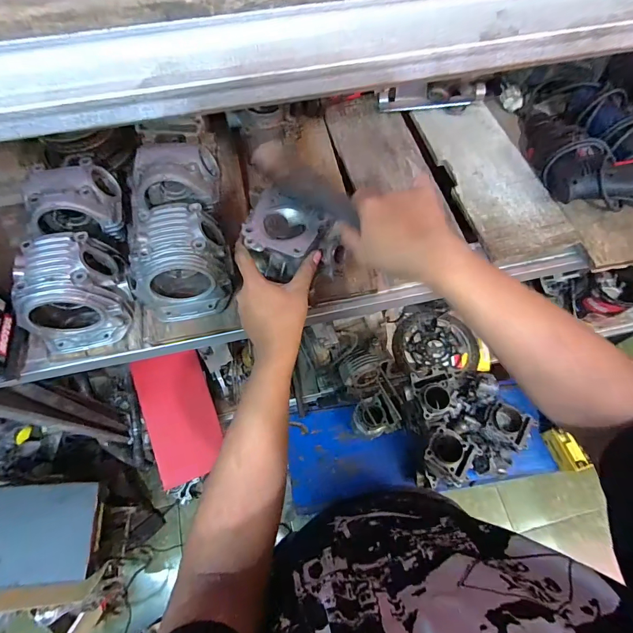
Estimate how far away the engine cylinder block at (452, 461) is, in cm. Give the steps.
Opposite edges: (447, 427), (447, 486)
Physical size ≈ 14.7 cm
Size in pixels = 486 − 427 = 59 px
Focal length ≈ 370 px
Distance from the camera = focal length × physical size / size in pixels = 370 × 14.7 / 59 = 92.2 cm
